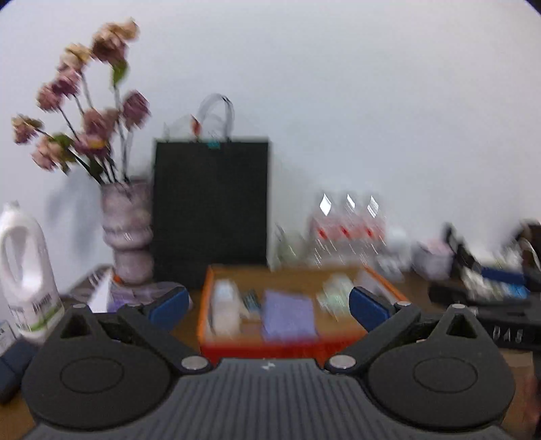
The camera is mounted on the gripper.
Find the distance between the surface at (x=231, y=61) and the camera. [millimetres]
518
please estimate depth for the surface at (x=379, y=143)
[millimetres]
583
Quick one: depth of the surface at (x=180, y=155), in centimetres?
47.6
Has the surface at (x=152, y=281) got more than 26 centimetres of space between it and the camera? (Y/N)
Y
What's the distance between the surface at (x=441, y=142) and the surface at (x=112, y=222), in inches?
34.8
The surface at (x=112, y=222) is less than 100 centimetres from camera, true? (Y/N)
Y
